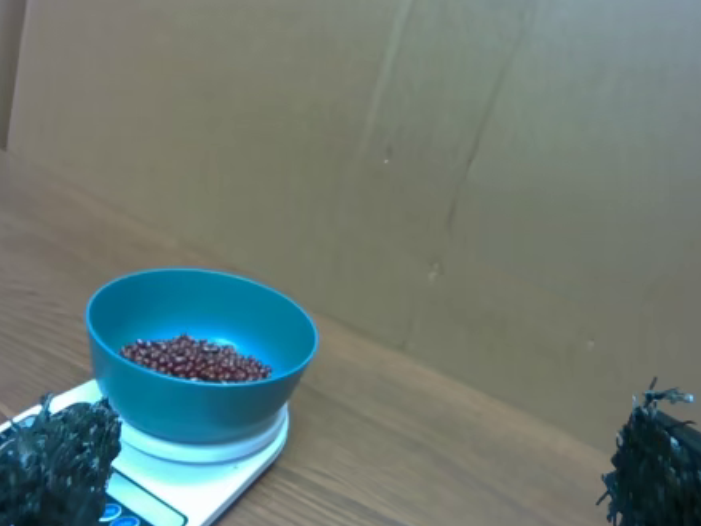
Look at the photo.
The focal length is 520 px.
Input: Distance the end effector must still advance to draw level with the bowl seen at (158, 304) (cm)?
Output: 30.5 centimeters
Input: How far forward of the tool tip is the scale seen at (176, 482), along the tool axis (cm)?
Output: 17.0 centimeters
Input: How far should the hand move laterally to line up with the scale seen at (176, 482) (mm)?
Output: left 131 millimeters
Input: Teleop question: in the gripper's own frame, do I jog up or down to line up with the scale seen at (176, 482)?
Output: down
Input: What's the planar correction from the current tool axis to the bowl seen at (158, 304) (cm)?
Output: left 18.4 centimeters; down 16.1 centimeters
